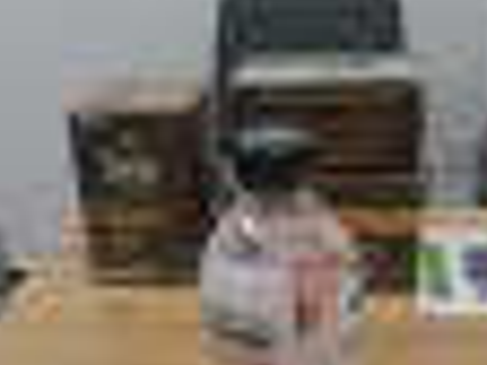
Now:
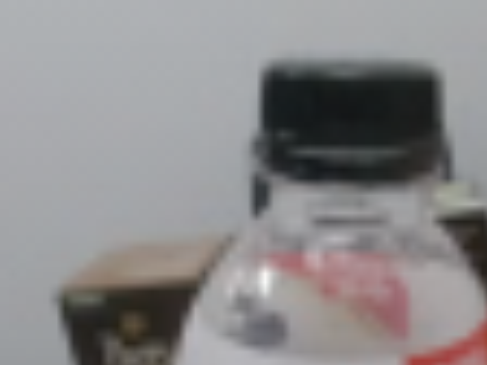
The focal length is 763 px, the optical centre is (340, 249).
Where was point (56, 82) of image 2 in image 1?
out of view
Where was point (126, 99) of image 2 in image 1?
out of view
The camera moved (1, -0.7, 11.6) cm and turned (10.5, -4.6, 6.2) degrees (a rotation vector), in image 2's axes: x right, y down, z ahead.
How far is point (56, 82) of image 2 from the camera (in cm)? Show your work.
Match in image 1: out of view, so can't triangulate
Depth ≈ 163.5 cm
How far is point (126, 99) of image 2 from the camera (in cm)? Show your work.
Match in image 1: out of view, so can't triangulate
Depth ≈ 164.1 cm
